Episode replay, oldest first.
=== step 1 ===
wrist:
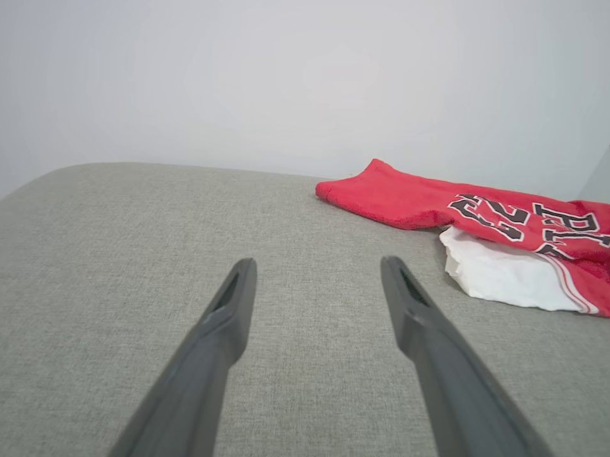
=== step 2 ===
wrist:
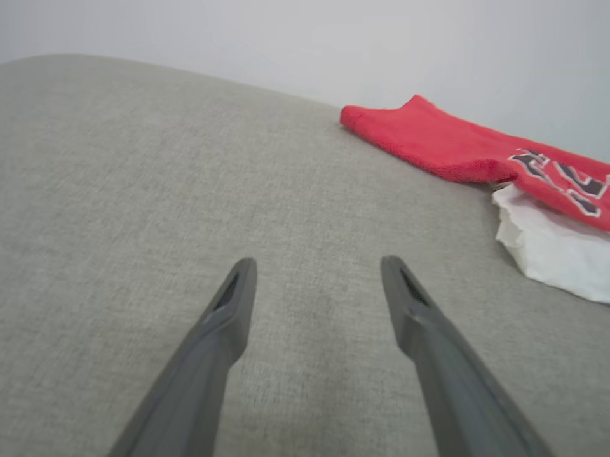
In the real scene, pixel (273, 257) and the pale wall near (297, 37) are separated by 41.0 centimetres, point to point.
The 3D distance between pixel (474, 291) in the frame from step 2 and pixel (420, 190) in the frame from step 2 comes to 9.6 centimetres.
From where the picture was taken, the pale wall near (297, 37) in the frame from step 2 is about 45.6 centimetres away.
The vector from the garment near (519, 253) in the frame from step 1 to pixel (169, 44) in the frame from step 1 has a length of 56.7 centimetres.
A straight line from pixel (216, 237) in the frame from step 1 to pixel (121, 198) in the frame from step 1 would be 14.4 centimetres long.
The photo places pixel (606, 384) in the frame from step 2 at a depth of 15.8 centimetres.
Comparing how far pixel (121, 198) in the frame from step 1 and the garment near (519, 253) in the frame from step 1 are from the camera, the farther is pixel (121, 198) in the frame from step 1.
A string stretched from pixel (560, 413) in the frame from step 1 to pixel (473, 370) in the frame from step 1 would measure 21.7 centimetres.
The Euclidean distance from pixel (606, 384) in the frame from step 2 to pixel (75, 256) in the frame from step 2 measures 28.7 centimetres.
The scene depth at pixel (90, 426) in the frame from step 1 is 17.9 centimetres.
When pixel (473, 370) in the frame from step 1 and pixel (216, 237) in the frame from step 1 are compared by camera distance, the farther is pixel (216, 237) in the frame from step 1.
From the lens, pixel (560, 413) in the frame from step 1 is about 19.9 centimetres away.
